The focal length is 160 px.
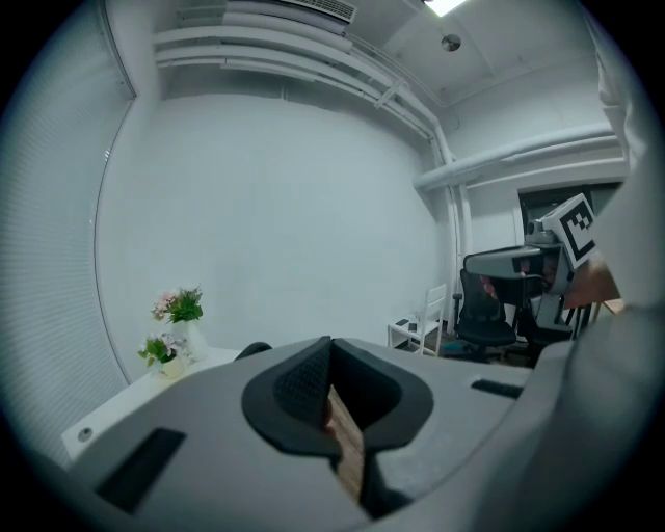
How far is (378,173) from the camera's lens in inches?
57.04

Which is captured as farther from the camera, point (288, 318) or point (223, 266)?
point (288, 318)

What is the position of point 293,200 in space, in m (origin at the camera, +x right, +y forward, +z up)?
(-0.262, 1.071, 0.458)

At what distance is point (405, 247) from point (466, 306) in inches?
35.89

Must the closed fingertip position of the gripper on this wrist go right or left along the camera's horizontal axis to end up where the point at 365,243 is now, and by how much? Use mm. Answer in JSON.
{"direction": "right", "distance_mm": 305}

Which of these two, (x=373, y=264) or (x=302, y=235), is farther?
(x=373, y=264)

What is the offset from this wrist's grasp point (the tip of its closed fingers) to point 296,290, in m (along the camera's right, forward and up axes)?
(-0.245, 0.987, -0.140)

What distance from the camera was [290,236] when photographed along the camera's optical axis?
1.069 m

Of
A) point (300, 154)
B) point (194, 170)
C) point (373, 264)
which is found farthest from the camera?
point (373, 264)

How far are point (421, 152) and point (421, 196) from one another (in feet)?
2.738

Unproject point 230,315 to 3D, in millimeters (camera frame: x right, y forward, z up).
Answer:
(-648, 895, -339)

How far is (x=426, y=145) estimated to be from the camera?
1.793 meters

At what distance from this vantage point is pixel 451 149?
1536 mm

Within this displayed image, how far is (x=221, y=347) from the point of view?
862mm

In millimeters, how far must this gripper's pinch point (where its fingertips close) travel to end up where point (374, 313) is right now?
1450

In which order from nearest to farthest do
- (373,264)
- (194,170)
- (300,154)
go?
(194,170) < (300,154) < (373,264)

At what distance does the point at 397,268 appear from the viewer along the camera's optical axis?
1.563 meters

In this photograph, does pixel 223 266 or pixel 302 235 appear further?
pixel 302 235

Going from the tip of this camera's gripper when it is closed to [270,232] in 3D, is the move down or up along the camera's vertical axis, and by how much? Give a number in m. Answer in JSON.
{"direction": "up", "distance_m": 0.264}

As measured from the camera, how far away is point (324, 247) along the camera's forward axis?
1.189 metres

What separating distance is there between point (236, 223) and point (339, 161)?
39.17 inches

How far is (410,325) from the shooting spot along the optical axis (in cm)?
139.2

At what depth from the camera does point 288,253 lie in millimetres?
1065

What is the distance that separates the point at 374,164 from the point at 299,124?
82.0 centimetres

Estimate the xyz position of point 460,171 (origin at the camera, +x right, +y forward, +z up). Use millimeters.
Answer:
(1382, 1228, 968)

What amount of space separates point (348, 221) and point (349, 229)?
62 millimetres

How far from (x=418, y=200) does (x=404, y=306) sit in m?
1.324
